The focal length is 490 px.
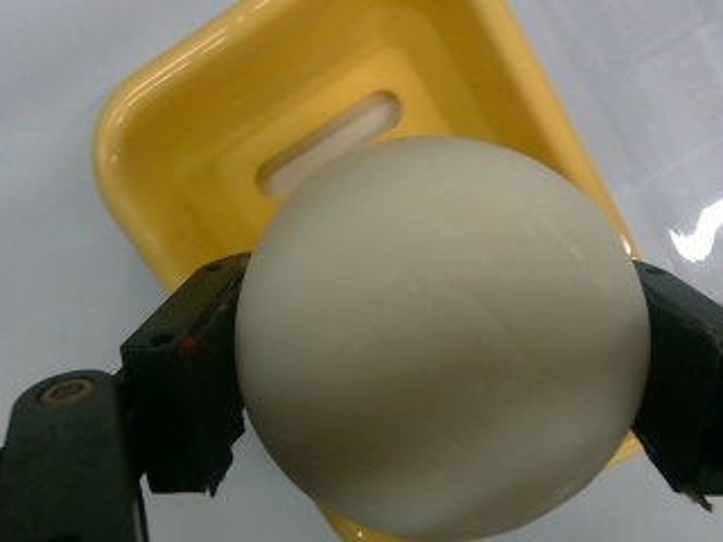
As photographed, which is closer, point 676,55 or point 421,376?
point 421,376

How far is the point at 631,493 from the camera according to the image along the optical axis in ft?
0.499

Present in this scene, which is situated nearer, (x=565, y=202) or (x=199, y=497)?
(x=565, y=202)

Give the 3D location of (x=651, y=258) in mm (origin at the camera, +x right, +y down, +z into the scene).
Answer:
(84, -4, 138)

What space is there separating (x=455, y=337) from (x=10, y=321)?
0.469 ft

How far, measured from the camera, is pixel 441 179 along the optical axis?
68 millimetres

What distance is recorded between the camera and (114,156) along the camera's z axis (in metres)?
0.101

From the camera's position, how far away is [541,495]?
0.236 ft

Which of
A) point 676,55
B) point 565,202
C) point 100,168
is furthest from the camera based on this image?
point 676,55

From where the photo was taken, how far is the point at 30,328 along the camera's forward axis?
0.490ft

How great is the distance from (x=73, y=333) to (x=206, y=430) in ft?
0.324

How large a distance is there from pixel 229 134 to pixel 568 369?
0.095 meters

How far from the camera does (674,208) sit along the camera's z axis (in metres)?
0.135

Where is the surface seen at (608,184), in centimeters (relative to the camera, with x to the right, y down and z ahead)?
(7.0, -2.5, 13.5)

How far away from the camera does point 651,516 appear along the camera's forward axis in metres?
0.153

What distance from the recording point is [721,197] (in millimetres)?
134

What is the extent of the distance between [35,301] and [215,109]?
3.33 inches
